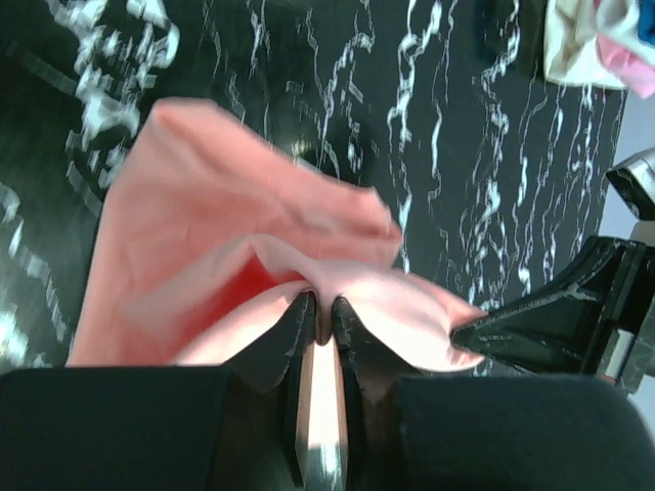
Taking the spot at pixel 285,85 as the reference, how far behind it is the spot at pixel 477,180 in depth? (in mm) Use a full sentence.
The additional distance from the camera to the spot at pixel 477,180, beyond the spot at pixel 285,85, is 135 mm.

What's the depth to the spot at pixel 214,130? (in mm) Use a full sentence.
The spot at pixel 214,130 has a depth from the camera of 239 mm.

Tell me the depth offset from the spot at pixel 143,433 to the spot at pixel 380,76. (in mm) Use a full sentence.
Along the optical axis, the spot at pixel 380,76 is offset behind the spot at pixel 143,433 by 275 mm.

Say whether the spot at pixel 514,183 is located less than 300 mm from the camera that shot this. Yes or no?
no

